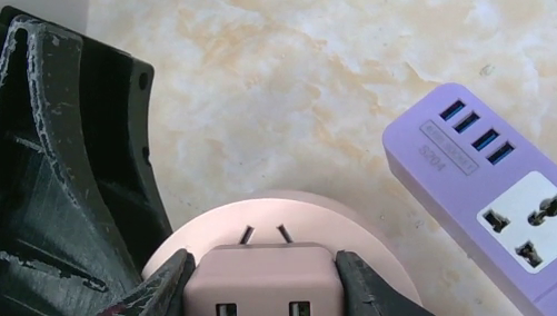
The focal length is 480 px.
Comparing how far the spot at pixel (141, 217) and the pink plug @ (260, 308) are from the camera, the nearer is the pink plug @ (260, 308).
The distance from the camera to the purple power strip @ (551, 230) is 19.3 cm.
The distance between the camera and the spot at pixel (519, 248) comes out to 19.6 cm.
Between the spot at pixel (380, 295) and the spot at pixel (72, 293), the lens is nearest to the spot at pixel (380, 295).
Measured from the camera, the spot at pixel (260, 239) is 15.8 cm away.
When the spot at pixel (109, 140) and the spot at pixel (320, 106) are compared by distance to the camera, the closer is the spot at pixel (109, 140).
